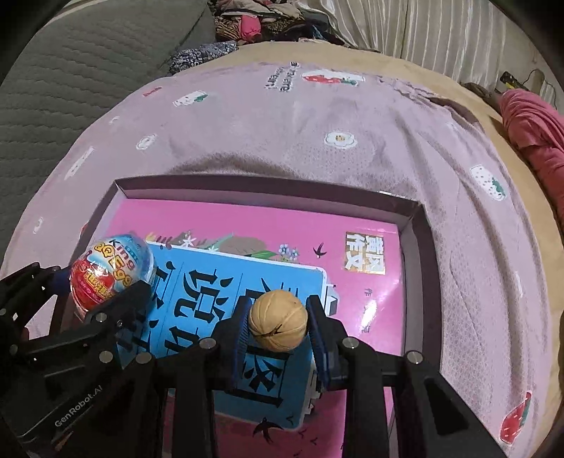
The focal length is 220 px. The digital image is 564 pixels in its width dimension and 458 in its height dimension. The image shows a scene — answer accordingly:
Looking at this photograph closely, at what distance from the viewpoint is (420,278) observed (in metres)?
0.13

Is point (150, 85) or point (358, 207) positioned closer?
point (358, 207)

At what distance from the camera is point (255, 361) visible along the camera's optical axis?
12.5cm

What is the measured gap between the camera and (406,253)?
14.8 centimetres

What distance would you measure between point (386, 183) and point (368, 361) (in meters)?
0.17

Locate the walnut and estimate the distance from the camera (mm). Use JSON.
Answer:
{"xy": [278, 320], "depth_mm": 94}

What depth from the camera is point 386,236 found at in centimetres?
15.8

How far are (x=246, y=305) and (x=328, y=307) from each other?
6.0cm

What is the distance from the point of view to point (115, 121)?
33.1 cm

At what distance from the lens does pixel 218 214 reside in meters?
0.18

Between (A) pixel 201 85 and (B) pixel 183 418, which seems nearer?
(B) pixel 183 418

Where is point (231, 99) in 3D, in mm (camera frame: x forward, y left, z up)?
(292, 80, 242)

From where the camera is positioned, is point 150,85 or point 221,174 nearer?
point 221,174

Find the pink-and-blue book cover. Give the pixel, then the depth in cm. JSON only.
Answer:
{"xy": [246, 225], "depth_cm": 17.3}

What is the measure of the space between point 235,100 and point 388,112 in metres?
0.24

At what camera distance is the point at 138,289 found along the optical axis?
0.12 m

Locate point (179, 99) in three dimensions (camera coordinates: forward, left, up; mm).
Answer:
(324, 199, 291)

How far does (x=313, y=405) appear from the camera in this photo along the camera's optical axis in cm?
10.8

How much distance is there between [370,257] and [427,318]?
0.06m
